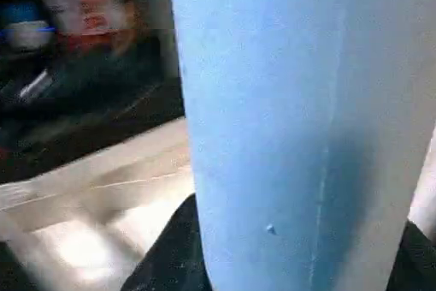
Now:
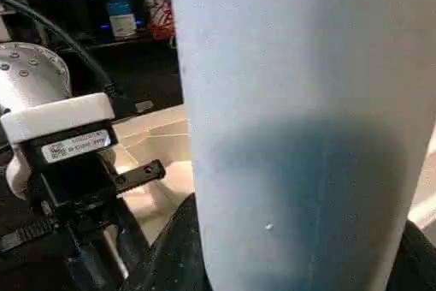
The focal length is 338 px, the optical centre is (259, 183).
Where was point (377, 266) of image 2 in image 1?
on the gripper
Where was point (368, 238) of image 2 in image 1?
on the gripper
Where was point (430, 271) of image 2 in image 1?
on the gripper
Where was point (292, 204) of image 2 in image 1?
moved
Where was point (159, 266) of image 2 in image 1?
on the gripper
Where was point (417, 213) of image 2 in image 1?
hidden
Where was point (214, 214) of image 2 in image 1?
on the gripper
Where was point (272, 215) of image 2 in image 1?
moved
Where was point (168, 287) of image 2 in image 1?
on the gripper
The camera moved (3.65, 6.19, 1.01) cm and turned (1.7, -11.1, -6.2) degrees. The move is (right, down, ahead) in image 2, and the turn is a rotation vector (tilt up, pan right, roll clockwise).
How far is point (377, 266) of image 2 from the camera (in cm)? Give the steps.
Match in image 1: it moves with the camera, so can't triangulate
Depth ≈ 6.3 cm
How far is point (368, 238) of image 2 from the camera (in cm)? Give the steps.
Match in image 1: it moves with the camera, so can't triangulate
Depth ≈ 5.8 cm
